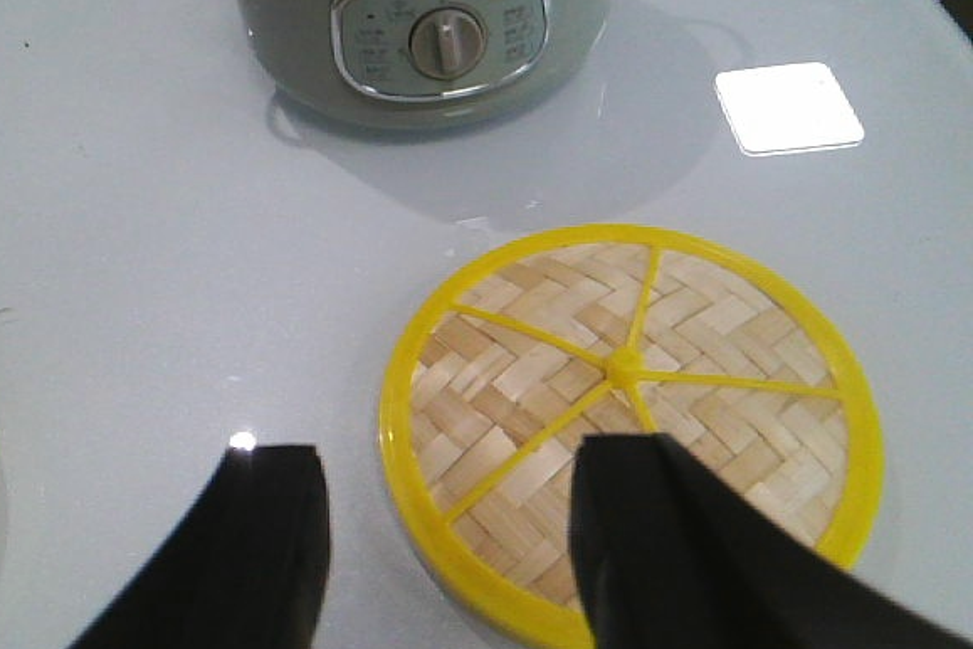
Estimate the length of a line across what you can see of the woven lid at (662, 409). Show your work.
True size ≈ 22.0 cm
Edge pixels: (399, 507), (843, 343)
Size in the image = √((843 - 399)² + (507 - 343)²) = 473 px
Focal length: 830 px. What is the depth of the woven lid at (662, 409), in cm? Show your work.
Distance from the camera = focal length · true size / size in the image = 830 · 22.0 / 473 = 38.6 cm
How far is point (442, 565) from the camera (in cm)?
33.8
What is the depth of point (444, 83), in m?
0.470
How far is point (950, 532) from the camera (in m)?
0.354
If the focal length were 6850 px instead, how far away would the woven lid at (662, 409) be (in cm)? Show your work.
Distance from the camera = focal length · true size / size in the image = 6850 · 22.0 / 473 = 318.6 cm
